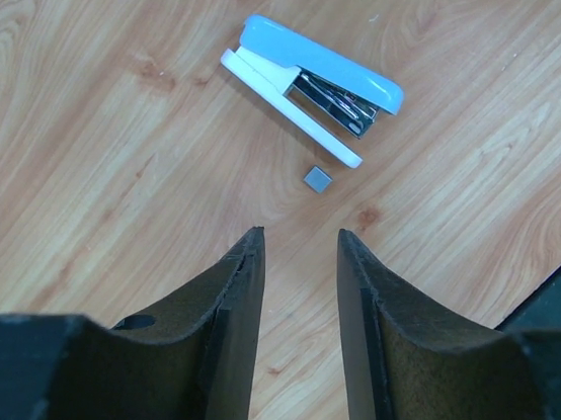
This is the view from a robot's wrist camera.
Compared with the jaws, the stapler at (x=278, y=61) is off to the left.
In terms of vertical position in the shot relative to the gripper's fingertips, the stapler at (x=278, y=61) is further up.
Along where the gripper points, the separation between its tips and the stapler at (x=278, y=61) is 13.5 centimeters.
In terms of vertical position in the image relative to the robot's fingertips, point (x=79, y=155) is further up.
